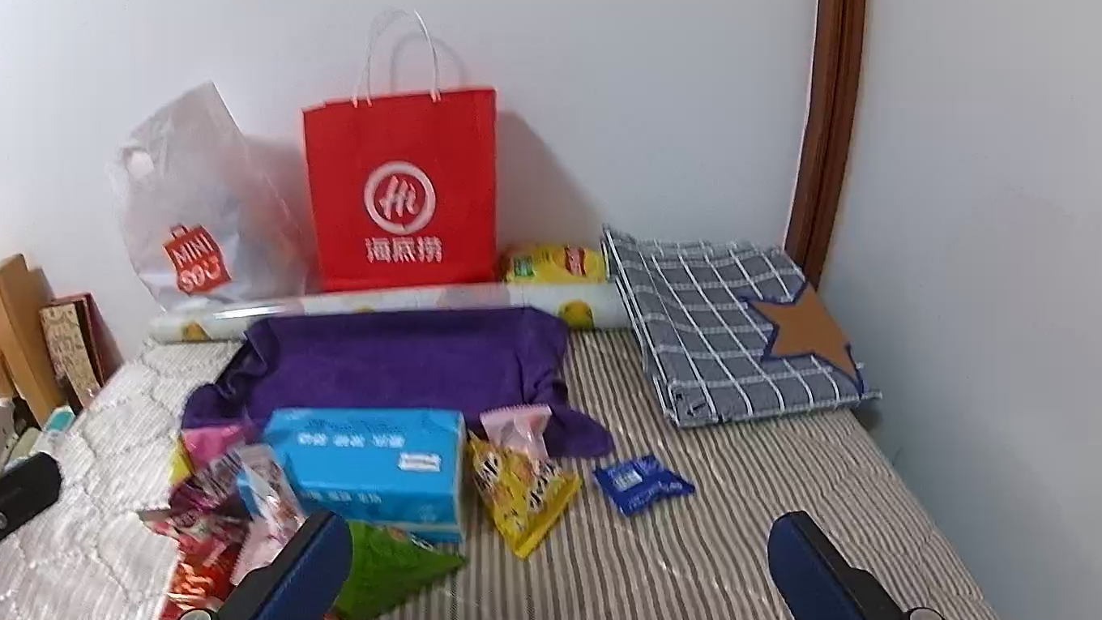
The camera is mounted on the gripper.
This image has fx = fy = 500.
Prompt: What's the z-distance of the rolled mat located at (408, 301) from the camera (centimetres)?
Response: about 55.3 centimetres

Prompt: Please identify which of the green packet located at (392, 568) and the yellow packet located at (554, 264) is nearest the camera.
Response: the green packet

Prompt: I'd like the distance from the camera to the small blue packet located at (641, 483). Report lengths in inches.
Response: about 14.5 inches

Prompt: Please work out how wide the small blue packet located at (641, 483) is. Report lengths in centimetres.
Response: about 5.8 centimetres

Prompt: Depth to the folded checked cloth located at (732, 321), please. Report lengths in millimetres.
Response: about 553 millimetres

